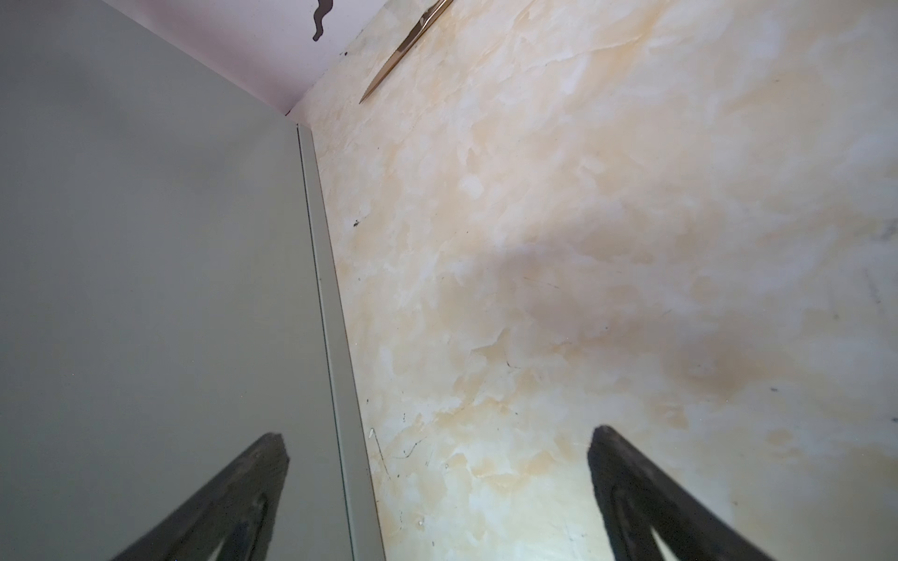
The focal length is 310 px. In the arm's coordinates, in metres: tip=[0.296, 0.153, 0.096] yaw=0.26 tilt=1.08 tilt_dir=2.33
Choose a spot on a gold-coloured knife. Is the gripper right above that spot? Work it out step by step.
Gold-coloured knife: pixel (409, 41)
Spot straight below the gripper: (548, 433)
Gap right in the picture: about -0.088 m
Gap up in the picture: about 0.344 m
Picture right, in the arm's axes = (cos(yaw), sin(yaw)) = (cos(0.26), sin(0.26)) = (0.966, 0.257)
Picture up, in the arm's axes = (-sin(yaw), cos(yaw)) = (-0.257, 0.966)
Move = gap right * picture right + gap up * picture up = -0.088 * (0.966, 0.257) + 0.344 * (-0.257, 0.966) = (-0.173, 0.310) m
New position = tip + move = (0.296, 0.153) + (-0.173, 0.310) = (0.123, 0.463) m
Distance to move = sqrt((-0.173)^2 + 0.310^2) = 0.355 m
Lined up (within 0.02 m)? 0.355 >= 0.02, so no
